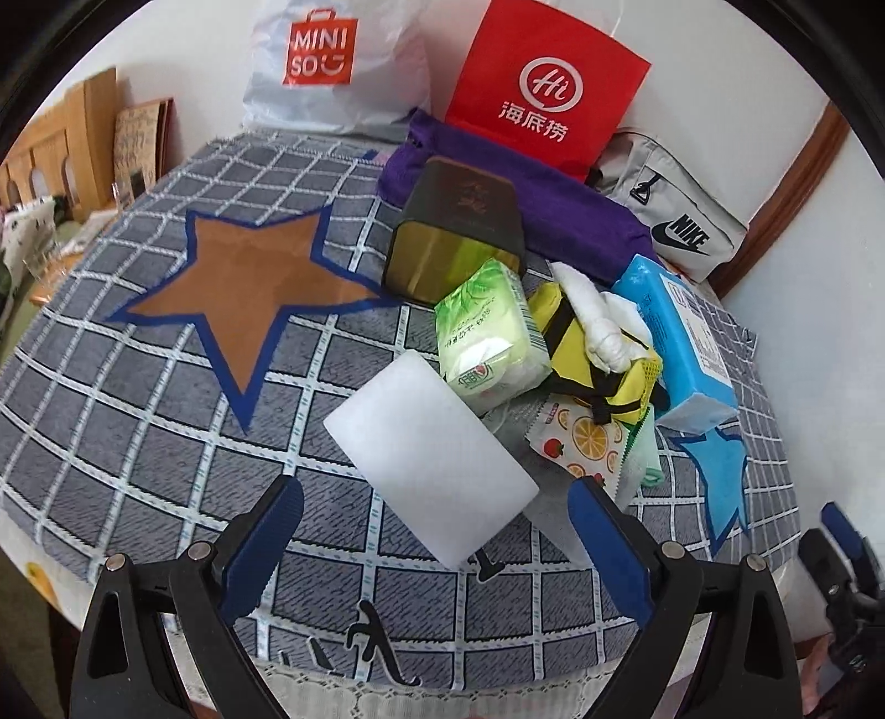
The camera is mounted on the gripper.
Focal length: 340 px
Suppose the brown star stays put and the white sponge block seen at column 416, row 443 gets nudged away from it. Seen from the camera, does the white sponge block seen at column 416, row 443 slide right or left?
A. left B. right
B
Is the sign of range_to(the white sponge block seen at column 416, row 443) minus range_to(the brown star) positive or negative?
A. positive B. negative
B
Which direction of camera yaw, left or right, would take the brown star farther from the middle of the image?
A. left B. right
B
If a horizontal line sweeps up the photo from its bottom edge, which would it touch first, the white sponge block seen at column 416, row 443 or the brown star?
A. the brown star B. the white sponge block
B
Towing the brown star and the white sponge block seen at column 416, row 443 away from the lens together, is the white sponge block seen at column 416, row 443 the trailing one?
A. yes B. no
A
